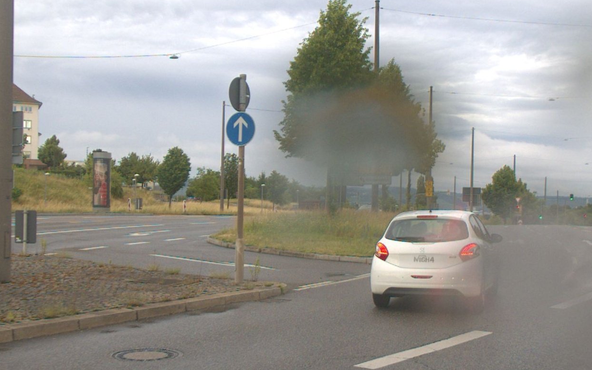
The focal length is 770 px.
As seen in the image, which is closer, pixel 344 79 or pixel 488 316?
pixel 488 316

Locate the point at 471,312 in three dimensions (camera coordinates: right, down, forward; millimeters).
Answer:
(2544, 1766, 11189)

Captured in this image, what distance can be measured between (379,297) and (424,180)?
60.8m

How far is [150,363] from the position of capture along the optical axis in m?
7.77

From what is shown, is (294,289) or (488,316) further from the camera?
(294,289)

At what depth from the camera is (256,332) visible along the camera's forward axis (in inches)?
373

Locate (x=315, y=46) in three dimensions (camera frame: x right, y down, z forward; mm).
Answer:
(867, -5970, 34951)

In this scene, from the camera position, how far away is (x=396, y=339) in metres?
9.03

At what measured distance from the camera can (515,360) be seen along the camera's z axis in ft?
25.7

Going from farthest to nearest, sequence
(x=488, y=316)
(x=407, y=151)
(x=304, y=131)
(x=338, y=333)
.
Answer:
(x=407, y=151)
(x=304, y=131)
(x=488, y=316)
(x=338, y=333)

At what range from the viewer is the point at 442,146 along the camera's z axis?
197ft

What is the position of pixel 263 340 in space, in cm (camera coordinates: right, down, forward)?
(-38, 172, 893)

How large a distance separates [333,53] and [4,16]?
23632 millimetres

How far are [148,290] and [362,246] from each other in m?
13.9

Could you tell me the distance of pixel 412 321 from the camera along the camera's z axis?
10.6 metres

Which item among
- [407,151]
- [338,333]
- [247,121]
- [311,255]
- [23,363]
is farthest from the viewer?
[407,151]

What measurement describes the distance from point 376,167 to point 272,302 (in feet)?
96.4

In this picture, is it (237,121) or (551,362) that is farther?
(237,121)

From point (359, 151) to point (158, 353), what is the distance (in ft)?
89.2

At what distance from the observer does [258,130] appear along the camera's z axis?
45.7 feet

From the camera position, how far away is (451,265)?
427 inches

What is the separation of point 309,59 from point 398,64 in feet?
54.0

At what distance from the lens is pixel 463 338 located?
912cm
